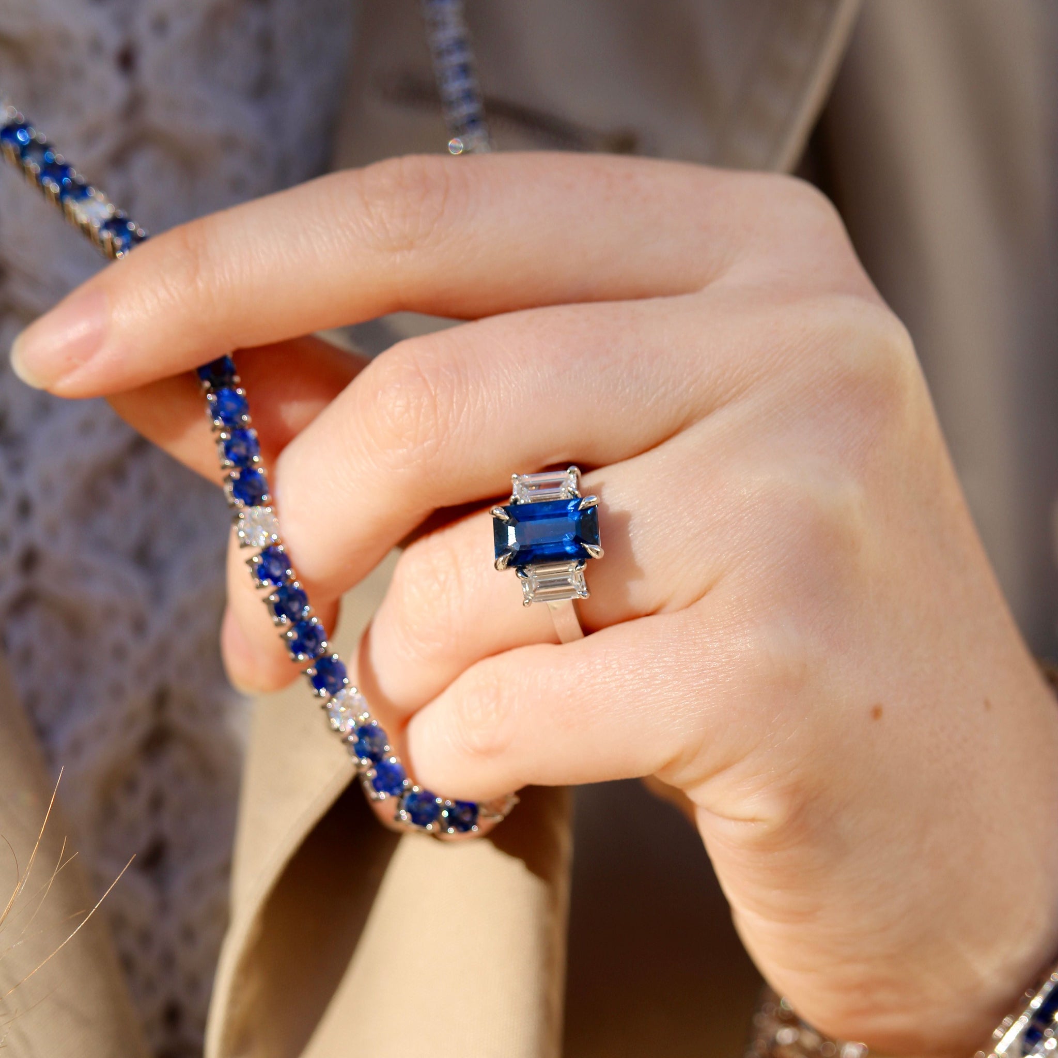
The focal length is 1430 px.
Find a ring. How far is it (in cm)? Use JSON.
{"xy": [548, 543], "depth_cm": 16.0}
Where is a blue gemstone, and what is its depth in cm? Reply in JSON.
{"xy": [546, 531], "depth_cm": 16.1}
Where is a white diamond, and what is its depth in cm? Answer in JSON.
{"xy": [553, 582], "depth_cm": 16.3}
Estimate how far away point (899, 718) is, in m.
0.177
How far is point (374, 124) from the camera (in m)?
0.241
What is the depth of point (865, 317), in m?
0.183
